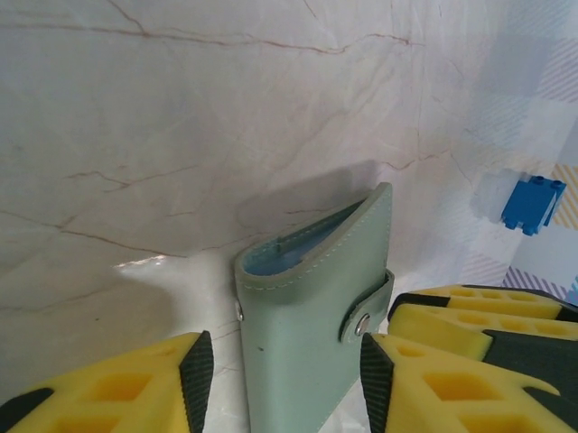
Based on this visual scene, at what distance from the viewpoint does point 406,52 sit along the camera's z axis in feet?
0.418

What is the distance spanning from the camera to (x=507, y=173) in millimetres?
303

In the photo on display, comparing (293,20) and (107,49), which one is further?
(293,20)

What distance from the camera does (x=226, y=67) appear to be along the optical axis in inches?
3.12

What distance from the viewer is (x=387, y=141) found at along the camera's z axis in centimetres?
14.1

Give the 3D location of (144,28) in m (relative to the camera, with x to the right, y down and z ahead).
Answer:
(-0.026, -0.035, 0.065)

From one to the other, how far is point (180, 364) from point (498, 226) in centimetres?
37.2

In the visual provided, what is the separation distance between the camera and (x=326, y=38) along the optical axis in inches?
3.83

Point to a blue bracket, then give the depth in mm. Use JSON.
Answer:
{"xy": [533, 202], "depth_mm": 334}

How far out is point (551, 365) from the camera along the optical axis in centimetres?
10.7

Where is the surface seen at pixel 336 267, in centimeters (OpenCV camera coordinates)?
(1.7, 1.6, 11.5)

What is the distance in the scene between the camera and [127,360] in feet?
0.238

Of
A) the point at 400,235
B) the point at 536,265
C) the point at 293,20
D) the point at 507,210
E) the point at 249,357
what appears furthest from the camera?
the point at 536,265

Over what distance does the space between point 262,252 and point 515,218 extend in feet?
1.072

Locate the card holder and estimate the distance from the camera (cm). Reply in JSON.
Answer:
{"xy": [303, 325], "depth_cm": 11.2}

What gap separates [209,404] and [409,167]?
0.420 ft

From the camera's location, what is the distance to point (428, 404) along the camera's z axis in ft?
0.186

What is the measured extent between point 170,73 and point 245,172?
0.032 metres

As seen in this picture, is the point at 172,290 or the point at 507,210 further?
the point at 507,210
